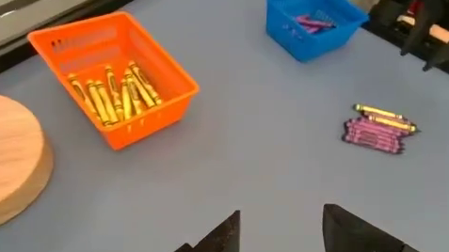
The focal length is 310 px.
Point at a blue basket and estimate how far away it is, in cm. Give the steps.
Position in the image: (328, 7)
Edges: (266, 28), (357, 28)
Apparent span = 357 − 266 = 91 px
Real span ≈ 14.8 cm
Depth = focal length × real span / apparent span = 310 × 14.8 / 91 = 50.4 cm
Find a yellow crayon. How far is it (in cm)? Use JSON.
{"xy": [94, 93], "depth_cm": 35.1}
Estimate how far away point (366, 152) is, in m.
0.42
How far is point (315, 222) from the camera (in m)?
0.34
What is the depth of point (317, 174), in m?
0.38
